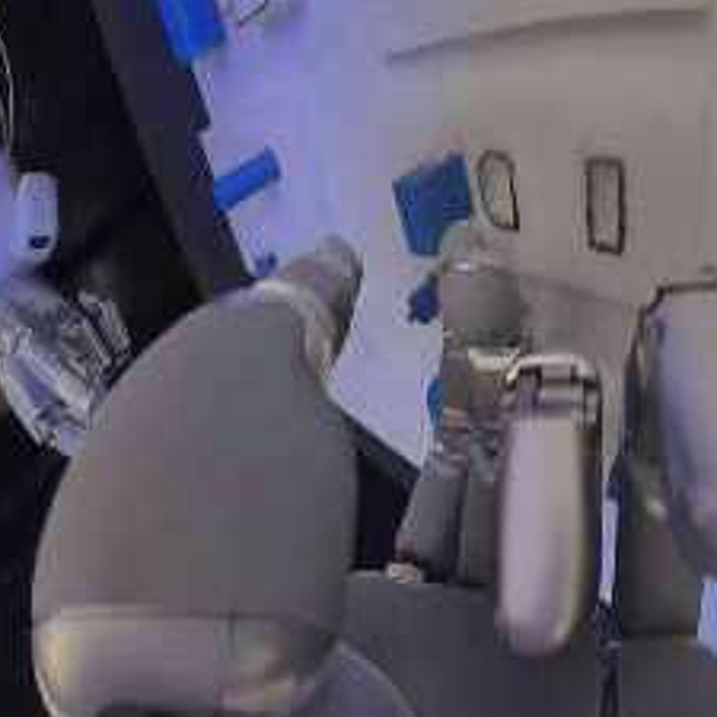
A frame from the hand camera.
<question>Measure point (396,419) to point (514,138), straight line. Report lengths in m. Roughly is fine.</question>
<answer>It's about 0.21 metres.</answer>
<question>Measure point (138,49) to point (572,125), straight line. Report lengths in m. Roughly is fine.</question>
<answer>It's about 0.42 metres.</answer>
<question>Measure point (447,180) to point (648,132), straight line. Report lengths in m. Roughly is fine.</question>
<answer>It's about 0.07 metres.</answer>
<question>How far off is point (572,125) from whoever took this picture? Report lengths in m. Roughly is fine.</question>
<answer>Depth: 0.10 metres.</answer>
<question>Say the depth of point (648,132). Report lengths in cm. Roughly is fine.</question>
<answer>The depth is 9 centimetres.</answer>
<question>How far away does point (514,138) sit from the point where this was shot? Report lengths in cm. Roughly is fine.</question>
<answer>12 centimetres, roughly.</answer>
